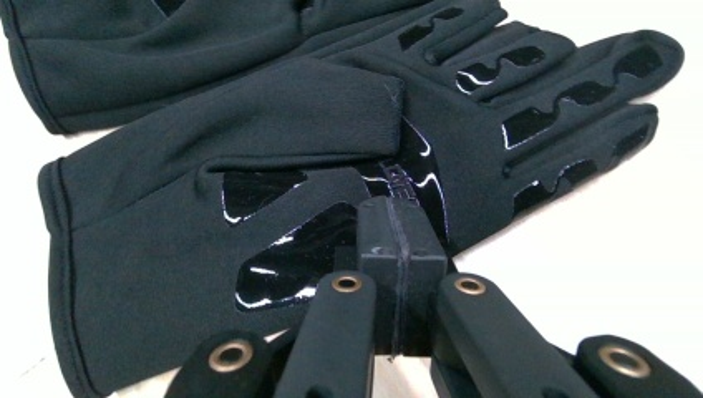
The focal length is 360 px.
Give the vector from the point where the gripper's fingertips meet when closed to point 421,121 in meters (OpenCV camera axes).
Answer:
(0.016, -0.033, 0.013)

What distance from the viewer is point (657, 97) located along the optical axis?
0.13 meters

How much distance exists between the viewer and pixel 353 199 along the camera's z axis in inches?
4.45

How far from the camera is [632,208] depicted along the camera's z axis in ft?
0.38

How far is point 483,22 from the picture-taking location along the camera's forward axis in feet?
0.48

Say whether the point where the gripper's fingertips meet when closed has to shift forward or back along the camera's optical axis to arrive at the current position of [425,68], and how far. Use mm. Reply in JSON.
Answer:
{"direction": "forward", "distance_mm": 23}

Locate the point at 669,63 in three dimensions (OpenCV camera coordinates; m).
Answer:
(0.112, -0.047, 0.126)

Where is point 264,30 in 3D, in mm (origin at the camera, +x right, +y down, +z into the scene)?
(-37, -71, 153)

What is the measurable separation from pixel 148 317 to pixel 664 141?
0.576ft

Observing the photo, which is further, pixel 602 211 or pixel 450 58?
pixel 450 58

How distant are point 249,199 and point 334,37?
0.08 metres

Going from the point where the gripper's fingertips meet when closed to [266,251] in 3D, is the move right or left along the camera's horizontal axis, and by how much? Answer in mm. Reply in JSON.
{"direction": "left", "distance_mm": 34}

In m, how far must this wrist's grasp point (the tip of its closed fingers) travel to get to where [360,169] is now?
0.02

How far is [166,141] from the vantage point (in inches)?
4.93

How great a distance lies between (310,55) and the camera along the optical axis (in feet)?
0.49

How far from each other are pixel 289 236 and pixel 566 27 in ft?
0.47

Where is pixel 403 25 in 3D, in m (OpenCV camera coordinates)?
(0.022, -0.073, 0.152)

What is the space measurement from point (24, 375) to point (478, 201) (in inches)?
5.76

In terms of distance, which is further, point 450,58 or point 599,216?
point 450,58

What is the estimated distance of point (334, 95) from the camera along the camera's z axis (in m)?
0.13

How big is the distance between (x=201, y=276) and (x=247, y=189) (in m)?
0.03

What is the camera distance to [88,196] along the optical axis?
122 millimetres

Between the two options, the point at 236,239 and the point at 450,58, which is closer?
the point at 236,239

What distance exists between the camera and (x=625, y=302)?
10.4 cm

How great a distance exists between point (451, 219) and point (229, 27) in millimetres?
124
